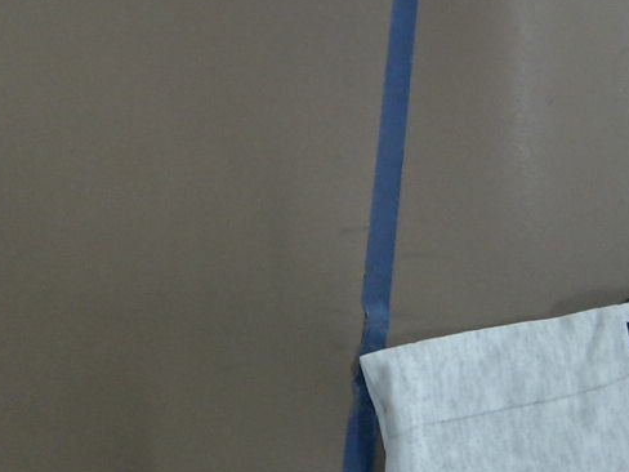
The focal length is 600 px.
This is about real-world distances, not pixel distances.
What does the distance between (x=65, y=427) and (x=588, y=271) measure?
7.41 inches

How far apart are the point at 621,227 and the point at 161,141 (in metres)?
0.178

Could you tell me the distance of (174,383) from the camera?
0.188 meters

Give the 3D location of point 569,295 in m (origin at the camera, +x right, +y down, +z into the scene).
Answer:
(0.095, 0.022, 0.220)

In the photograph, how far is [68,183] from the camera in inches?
7.79

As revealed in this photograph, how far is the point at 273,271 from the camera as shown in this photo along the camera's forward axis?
202mm

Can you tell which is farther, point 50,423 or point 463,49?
point 463,49

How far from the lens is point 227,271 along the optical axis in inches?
7.86

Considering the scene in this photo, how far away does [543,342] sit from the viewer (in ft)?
0.675

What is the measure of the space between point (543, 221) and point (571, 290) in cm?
2.8

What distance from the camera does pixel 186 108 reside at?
0.694ft

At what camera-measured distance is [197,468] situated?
0.599 ft

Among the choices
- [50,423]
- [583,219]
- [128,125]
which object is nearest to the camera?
[50,423]

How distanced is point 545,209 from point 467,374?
7.4 cm

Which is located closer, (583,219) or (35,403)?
(35,403)

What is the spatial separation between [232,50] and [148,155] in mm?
51

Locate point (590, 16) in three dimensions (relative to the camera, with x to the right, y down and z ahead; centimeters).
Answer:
(12.1, -9.6, 25.7)

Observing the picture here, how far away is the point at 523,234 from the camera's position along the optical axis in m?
0.224

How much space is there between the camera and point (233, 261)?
201 millimetres

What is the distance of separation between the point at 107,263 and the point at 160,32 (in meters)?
0.086

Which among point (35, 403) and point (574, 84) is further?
point (574, 84)

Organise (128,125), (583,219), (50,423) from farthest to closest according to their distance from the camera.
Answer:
(583,219), (128,125), (50,423)

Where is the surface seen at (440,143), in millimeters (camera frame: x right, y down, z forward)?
(48, -35, 227)
